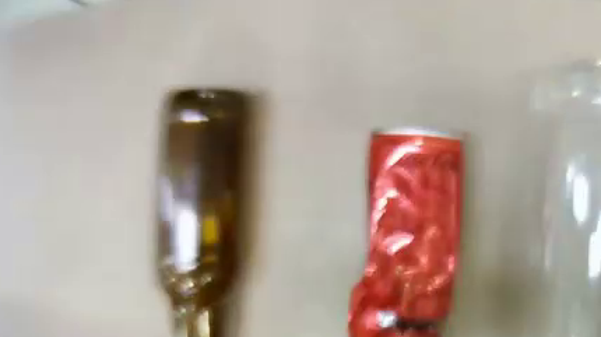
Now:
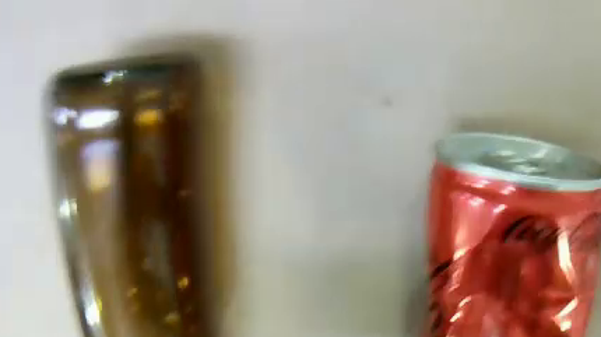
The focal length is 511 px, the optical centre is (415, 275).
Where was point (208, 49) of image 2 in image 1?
[252, 99]
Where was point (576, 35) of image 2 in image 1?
[447, 82]
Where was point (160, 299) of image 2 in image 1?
[212, 222]
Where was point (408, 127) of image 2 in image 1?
[358, 139]
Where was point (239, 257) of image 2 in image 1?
[259, 223]
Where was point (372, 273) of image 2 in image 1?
[338, 229]
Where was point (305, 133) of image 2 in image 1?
[302, 145]
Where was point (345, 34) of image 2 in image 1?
[325, 90]
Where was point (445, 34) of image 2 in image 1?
[377, 88]
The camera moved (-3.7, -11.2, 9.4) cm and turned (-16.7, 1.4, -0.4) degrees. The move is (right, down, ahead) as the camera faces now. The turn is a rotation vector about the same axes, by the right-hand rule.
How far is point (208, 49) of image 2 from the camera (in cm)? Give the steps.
Same point in image 1: (252, 99)
Lens distortion: too large to triangulate
Depth by eye ≈ 15.0 cm
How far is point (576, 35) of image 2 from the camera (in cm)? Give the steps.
Same point in image 1: (447, 82)
Lens distortion: too large to triangulate
Depth by eye ≈ 14.1 cm
